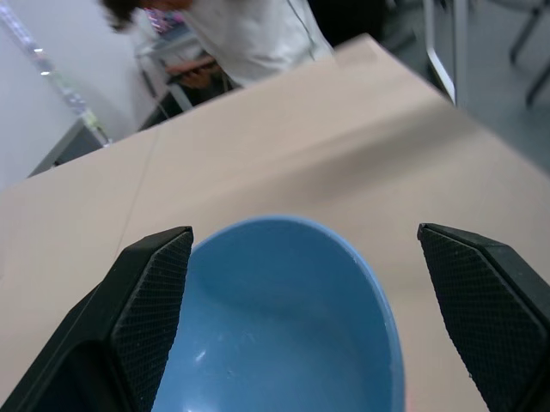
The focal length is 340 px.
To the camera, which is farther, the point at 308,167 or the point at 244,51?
the point at 244,51

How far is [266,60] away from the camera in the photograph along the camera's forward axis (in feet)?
3.253

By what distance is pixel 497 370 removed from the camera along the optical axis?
6.7 centimetres

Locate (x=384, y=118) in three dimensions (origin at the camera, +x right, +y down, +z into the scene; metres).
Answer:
(0.124, -0.106, 0.390)

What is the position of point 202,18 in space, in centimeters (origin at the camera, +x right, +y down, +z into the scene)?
(-20.2, -52.5, 91.6)

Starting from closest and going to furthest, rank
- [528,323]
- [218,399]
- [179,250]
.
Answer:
[528,323]
[179,250]
[218,399]

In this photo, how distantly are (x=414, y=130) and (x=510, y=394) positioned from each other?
1.073 feet

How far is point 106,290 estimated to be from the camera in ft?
0.211

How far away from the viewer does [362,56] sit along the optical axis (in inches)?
21.25

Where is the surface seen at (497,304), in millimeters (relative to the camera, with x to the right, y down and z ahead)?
(44, 19, 67)

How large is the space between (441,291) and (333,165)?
0.277 m

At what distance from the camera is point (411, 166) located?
1.033ft

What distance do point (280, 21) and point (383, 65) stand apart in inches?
22.46

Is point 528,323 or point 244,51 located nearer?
point 528,323

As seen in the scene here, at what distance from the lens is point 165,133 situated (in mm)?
620

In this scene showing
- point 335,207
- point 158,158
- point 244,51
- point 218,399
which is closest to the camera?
point 218,399

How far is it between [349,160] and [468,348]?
0.957 ft

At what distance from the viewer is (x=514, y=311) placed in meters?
0.062

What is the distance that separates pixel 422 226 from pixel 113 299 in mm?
86

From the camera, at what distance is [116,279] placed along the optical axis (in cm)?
6.7

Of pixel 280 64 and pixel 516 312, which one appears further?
pixel 280 64

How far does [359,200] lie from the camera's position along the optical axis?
12.06 inches

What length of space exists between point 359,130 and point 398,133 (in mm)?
47
